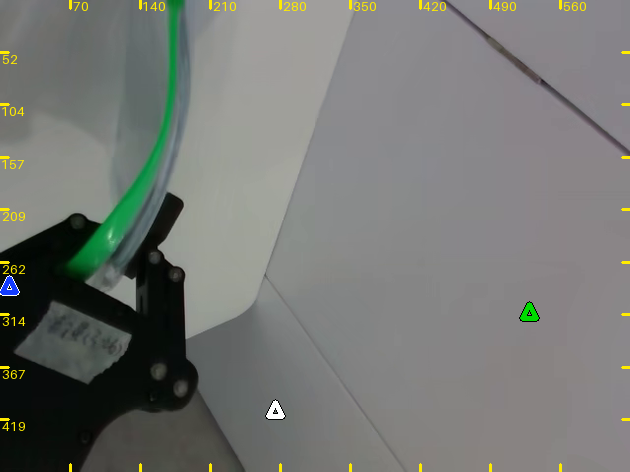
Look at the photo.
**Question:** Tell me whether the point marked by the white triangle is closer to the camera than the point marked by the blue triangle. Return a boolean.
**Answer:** False

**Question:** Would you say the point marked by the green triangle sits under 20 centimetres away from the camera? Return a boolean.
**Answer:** False

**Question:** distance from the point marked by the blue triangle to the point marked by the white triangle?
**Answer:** Looks like 64.3 centimetres.

